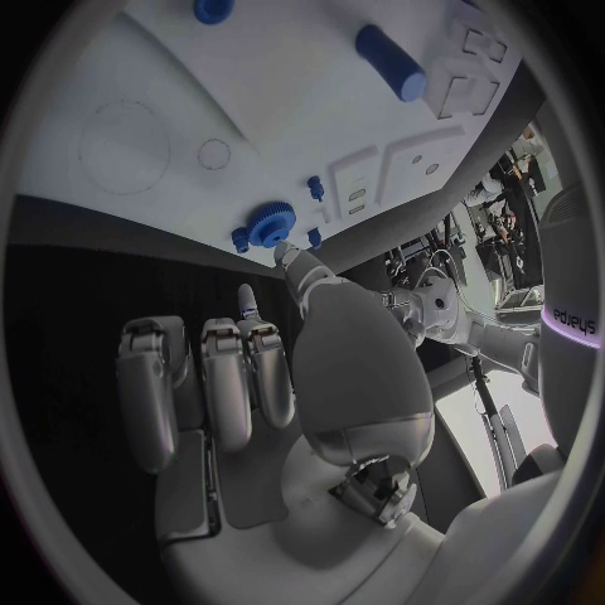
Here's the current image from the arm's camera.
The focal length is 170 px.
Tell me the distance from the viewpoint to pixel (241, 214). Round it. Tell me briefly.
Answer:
It's about 6 inches away.
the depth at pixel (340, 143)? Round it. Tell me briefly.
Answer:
Approximately 5 inches.
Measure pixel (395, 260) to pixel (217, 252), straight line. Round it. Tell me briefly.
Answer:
Best guess: 65 inches.
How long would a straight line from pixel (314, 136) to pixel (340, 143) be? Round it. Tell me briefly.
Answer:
Estimated: 1 inch.
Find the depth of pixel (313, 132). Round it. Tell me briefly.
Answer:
Close to 4 inches.
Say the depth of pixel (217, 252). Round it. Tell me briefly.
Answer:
Depth: 9 inches.
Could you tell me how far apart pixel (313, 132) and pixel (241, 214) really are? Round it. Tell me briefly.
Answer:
It comes to 4 inches.
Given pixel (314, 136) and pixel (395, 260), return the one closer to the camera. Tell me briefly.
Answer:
Pixel (314, 136).
